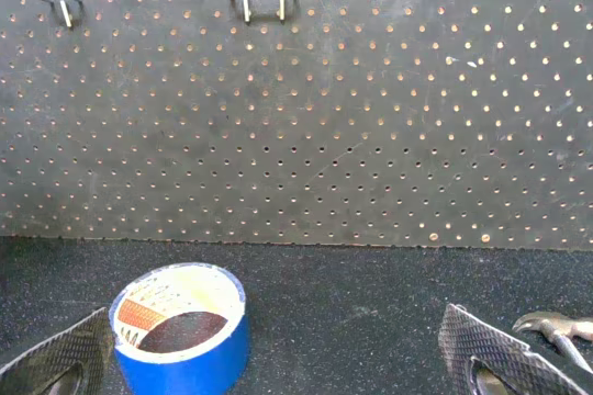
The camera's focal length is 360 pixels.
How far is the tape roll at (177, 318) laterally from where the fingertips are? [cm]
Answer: For the tape roll at (177, 318): 8.5 centimetres to the left.
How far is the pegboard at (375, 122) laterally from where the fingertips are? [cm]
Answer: For the pegboard at (375, 122): 8.3 centimetres to the right.
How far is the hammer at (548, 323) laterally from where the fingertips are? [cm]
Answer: For the hammer at (548, 323): 20.2 centimetres to the right.
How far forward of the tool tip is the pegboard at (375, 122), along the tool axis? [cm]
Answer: Looks like 24.5 centimetres.
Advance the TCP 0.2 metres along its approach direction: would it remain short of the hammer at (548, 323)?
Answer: No
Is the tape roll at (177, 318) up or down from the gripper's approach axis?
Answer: In the tool frame, pointing straight at the tape roll at (177, 318) requires the gripper to move down.
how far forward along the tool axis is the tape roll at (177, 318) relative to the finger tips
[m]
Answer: Estimated 0.140 metres.
